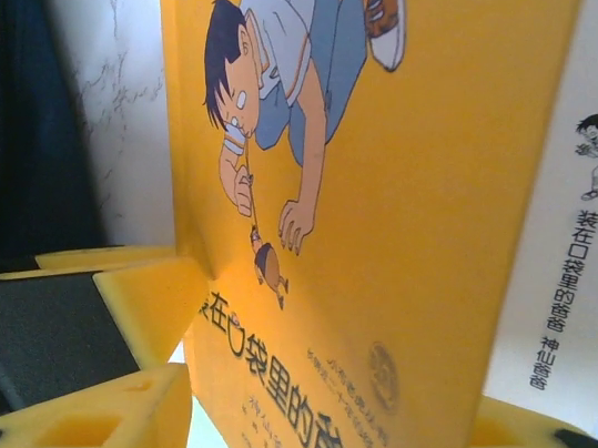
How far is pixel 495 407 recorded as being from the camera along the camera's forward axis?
0.238 ft

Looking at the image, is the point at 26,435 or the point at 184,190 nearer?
the point at 26,435

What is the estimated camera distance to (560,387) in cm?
11.3

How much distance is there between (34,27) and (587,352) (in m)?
0.25

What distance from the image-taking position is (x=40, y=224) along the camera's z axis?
214mm

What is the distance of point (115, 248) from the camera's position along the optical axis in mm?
185

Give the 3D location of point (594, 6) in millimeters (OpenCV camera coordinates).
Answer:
(53, -39, 80)

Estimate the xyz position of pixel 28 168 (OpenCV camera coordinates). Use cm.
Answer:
(-13.5, -2.8, 21.0)

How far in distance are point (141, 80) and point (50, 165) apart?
0.07 meters

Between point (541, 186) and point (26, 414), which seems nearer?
point (26, 414)

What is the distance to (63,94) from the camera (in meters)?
0.21

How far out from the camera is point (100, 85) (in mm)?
194

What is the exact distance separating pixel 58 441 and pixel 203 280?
0.251 ft

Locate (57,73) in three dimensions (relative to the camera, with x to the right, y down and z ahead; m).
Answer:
(-0.120, -0.075, 0.209)

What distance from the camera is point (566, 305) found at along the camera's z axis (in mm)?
106

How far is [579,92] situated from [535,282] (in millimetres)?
45

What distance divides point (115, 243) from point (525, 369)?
191 mm

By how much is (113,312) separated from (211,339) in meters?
0.04

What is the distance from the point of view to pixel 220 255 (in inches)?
5.15

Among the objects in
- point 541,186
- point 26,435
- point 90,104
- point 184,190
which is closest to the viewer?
point 26,435

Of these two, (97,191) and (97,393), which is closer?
(97,393)

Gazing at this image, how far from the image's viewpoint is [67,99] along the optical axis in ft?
0.70

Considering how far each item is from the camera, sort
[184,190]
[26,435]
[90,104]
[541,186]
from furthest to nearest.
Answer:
[90,104], [184,190], [541,186], [26,435]
